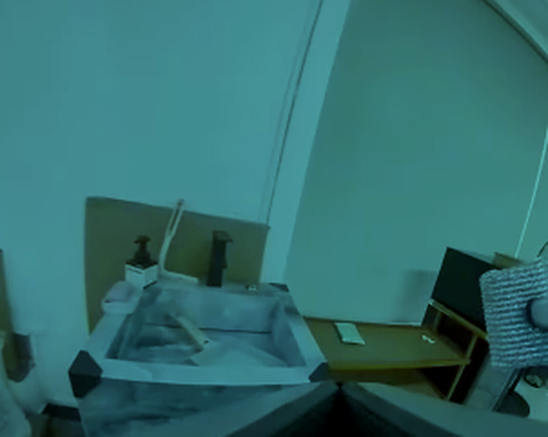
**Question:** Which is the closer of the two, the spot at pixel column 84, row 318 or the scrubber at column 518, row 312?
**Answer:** The scrubber at column 518, row 312.

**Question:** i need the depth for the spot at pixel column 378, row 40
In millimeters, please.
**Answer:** Approx. 1160 mm.

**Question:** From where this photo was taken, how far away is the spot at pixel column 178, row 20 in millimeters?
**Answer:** Approx. 856 mm.

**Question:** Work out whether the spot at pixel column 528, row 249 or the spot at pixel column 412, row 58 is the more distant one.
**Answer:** The spot at pixel column 528, row 249.

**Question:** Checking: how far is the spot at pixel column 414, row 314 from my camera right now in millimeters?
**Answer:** Approx. 1453 mm.

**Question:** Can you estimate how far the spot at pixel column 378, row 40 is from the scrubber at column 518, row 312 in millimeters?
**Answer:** Approx. 1414 mm.

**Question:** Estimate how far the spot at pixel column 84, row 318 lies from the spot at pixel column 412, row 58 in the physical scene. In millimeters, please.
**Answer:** Approx. 1847 mm.

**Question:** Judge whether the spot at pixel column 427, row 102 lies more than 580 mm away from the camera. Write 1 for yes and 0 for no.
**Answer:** 1

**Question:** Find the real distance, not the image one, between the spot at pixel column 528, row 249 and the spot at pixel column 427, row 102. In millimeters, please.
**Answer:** Approx. 1498 mm.

